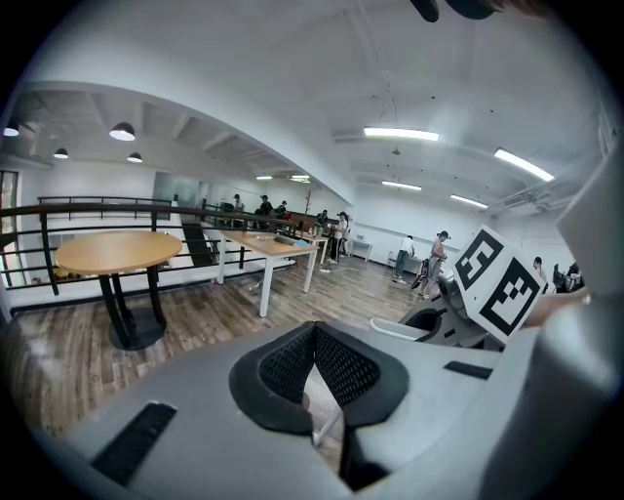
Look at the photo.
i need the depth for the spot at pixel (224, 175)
approx. 553.2 cm
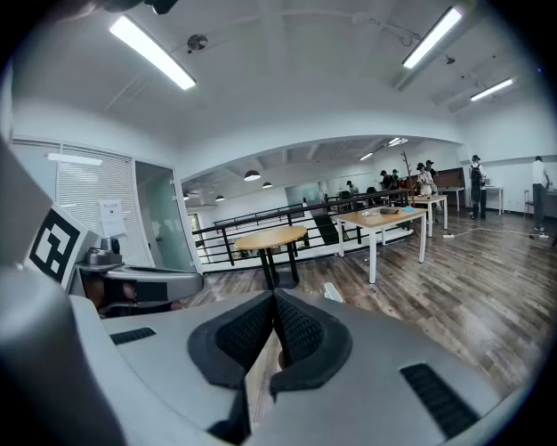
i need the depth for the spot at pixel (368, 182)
approx. 517.2 cm
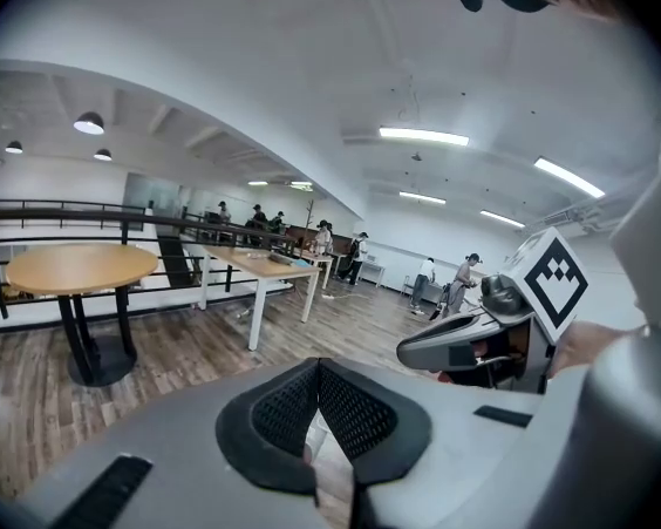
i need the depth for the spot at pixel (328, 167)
approx. 341.7 cm
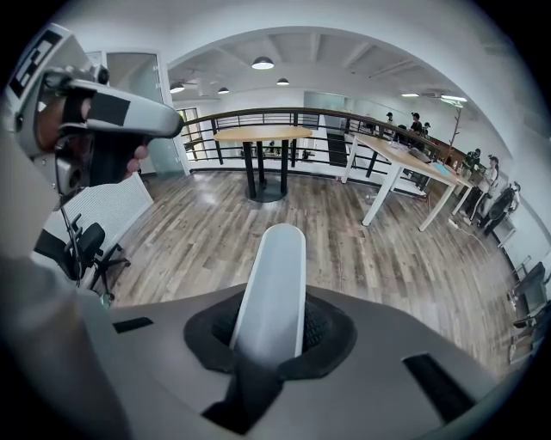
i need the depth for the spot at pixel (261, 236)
approx. 113.5 cm
